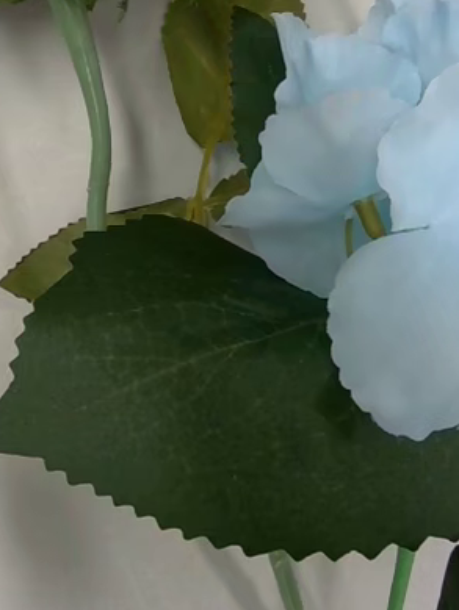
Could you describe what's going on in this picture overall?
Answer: It's a close view of what look like artificial flowers, with pale blue petals on the right and a broad dark green leaf with toothed edges across the lower part. Green stems and some smaller yellowish-green leaves show around them. Behind everything is a plain, pale greyish backdrop.
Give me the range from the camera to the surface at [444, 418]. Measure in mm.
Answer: It's 99 mm away.
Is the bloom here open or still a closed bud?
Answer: It's open, with its petals spread out.
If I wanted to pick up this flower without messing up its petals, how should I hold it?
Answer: Grip it gently by a stem, so the thin petals don't get bent or crushed.
